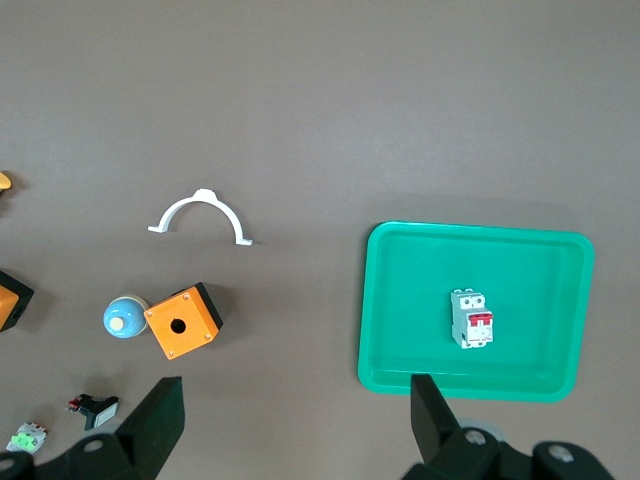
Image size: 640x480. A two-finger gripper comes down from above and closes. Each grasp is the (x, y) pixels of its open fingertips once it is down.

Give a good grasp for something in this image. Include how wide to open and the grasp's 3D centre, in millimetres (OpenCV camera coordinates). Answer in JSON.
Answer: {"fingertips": [[188, 283], [219, 336]], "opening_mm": 90, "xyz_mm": [-171, 99, 561]}

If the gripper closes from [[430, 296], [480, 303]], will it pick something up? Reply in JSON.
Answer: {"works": false, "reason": "finger_hits_object"}

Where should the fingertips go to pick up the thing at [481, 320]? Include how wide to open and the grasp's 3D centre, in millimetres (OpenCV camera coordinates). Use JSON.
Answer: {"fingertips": [[446, 316], [496, 323]], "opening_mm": 73, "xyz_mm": [214, 113, 554]}

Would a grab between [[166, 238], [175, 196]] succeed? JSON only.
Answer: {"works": false, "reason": "slips"}

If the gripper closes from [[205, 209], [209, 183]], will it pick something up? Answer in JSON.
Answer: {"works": true}

